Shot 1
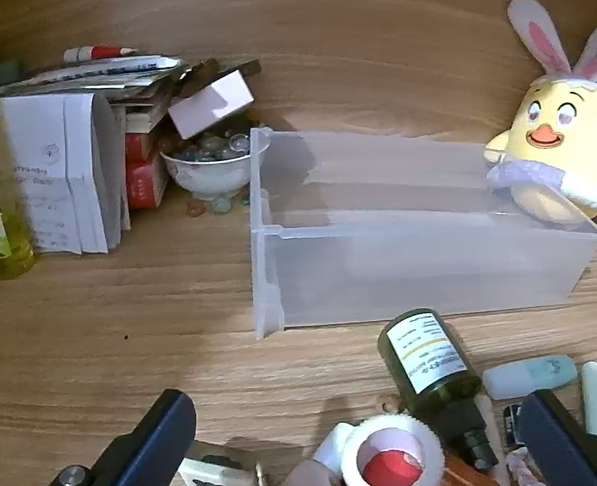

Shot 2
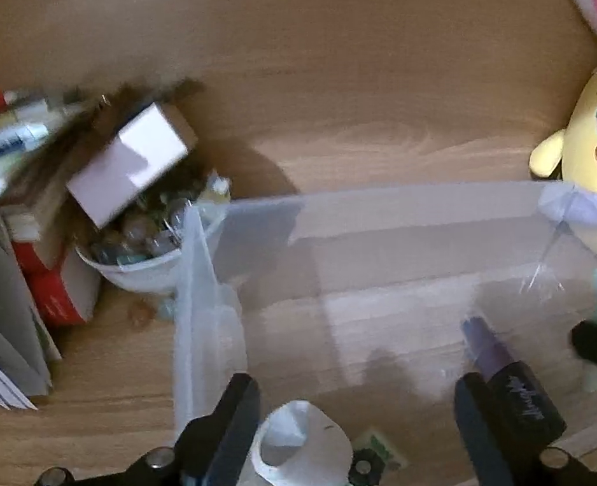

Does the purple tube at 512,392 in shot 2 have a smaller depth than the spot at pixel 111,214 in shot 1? yes
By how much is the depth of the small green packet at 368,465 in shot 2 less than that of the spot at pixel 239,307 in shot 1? 10.9cm
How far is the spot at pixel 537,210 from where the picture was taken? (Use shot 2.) 23.5cm
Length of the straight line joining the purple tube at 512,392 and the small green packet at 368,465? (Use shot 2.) 7.9cm
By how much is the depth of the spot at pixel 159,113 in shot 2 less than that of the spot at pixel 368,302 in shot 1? 4.1cm
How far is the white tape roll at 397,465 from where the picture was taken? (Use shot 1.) 14.1cm
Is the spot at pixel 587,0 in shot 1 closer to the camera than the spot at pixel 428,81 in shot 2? no
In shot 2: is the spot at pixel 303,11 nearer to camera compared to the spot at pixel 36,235 no
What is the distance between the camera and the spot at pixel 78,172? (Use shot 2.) 19.6cm
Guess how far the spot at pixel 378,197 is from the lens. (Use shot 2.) 20.9cm
